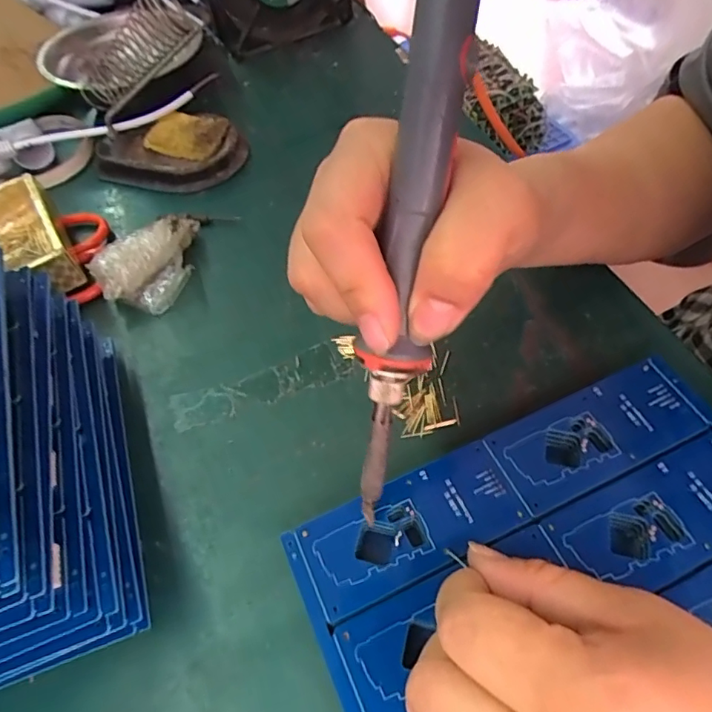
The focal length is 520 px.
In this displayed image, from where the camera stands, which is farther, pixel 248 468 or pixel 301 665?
pixel 248 468

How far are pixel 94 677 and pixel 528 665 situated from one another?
0.555 feet

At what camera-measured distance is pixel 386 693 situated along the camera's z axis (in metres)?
0.177

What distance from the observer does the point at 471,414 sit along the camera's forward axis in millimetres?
254

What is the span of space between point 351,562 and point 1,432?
0.140 meters

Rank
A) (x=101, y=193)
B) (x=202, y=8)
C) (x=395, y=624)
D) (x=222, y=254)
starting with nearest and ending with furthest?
(x=395, y=624), (x=222, y=254), (x=101, y=193), (x=202, y=8)

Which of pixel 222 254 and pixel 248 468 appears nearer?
pixel 248 468

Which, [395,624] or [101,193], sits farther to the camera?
[101,193]

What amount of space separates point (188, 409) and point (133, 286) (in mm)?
87

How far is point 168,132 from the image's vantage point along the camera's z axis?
1.259 ft

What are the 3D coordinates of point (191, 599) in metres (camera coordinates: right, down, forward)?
(-0.069, 0.102, 0.218)

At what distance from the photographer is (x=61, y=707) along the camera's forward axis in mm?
196

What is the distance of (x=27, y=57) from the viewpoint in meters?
0.457

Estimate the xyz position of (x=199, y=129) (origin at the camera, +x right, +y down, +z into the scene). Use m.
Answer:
(-0.114, -0.166, 0.380)

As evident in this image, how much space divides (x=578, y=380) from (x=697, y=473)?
69mm

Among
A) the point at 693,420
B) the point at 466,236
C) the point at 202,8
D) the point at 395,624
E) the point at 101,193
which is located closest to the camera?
the point at 466,236

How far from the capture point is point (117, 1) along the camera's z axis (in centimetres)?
54.2

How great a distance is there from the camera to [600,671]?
122mm

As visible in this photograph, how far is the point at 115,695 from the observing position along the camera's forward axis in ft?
0.652

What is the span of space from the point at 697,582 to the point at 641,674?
0.295 feet

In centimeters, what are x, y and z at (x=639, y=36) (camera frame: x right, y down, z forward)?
(75.3, -84.7, 137.6)

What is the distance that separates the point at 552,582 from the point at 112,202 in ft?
1.197

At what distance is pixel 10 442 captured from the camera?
19.6 cm
